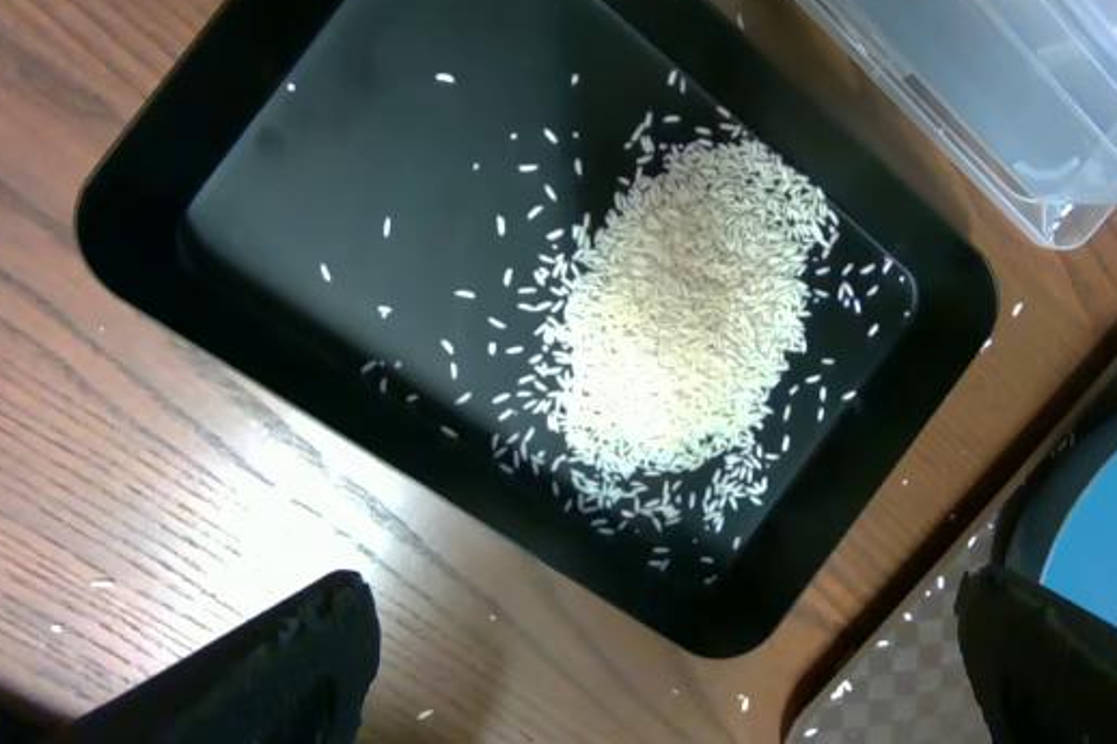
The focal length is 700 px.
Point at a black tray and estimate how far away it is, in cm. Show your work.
Location: (300, 136)
Opposite edges: (215, 21), (902, 451)
Size in the image = sqrt((902 - 215)**2 + (451 - 21)**2) = 810 px
Real size ~ 27.7 cm
Distance from the camera = focal length * real size / size in the image = 700 * 27.7 / 810 = 23.9 cm
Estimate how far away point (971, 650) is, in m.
0.091
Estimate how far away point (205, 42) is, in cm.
20.1
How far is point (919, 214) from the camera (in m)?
0.271
